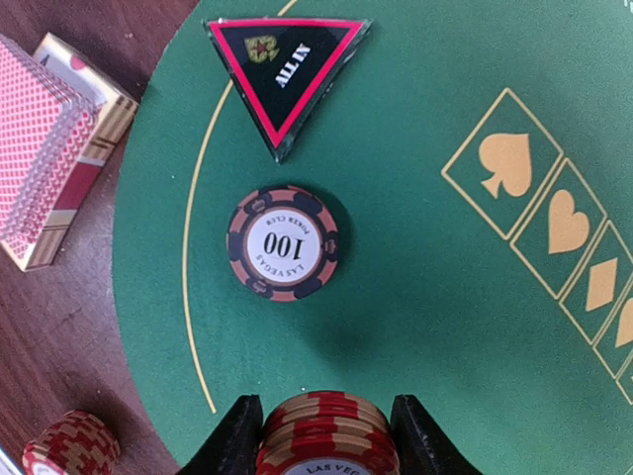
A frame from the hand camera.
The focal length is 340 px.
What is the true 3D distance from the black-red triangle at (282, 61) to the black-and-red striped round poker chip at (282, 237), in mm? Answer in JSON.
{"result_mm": 65}
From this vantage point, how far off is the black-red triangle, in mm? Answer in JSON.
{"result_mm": 113}
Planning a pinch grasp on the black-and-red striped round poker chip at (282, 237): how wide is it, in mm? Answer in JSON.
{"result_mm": 40}
